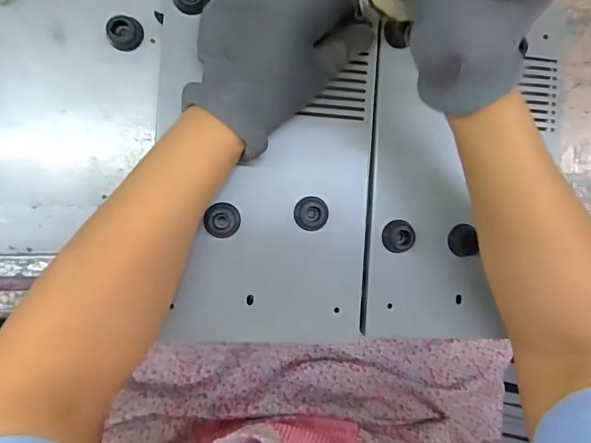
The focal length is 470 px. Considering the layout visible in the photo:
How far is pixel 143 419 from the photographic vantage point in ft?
1.47

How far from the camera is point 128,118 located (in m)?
0.34

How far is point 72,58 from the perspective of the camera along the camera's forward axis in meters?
0.34

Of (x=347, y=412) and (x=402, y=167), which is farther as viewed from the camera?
(x=347, y=412)

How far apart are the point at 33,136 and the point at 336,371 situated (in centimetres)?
34.5

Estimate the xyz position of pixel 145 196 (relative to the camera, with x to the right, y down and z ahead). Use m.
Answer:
(-0.088, -0.015, 0.288)

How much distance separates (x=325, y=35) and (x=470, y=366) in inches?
15.26

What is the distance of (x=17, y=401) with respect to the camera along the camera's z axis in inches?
10.67

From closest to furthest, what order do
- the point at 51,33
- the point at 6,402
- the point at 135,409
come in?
the point at 6,402 < the point at 51,33 < the point at 135,409

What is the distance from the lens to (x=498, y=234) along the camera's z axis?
28.1 centimetres

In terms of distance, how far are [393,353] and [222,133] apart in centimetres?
33.8

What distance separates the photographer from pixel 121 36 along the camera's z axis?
1.095ft

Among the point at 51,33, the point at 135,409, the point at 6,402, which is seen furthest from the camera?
the point at 135,409

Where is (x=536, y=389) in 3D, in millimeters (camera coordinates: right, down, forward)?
(157, 108, 299)

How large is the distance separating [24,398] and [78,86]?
0.672 ft

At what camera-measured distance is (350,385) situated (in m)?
0.49

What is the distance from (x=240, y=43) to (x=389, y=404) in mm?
382

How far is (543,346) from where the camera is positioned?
287 mm

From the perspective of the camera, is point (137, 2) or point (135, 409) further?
point (135, 409)

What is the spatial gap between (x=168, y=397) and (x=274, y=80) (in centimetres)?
30.9

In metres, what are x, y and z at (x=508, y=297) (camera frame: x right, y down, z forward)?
(0.138, 0.049, 0.296)

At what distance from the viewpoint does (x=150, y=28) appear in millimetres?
340

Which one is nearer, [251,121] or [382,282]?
[251,121]
